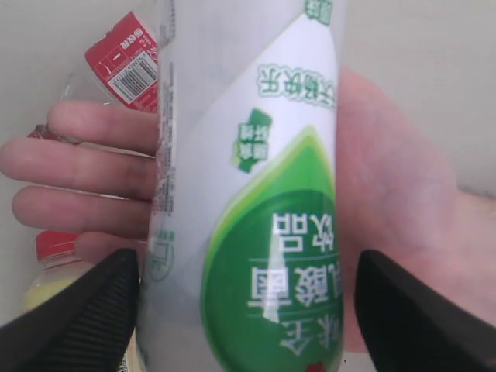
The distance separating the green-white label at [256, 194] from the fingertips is 4.0 centimetres.
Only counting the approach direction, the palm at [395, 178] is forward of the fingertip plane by 2.5 centimetres.
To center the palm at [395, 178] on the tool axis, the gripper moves 5.2 centimetres right and 2.3 centimetres up.
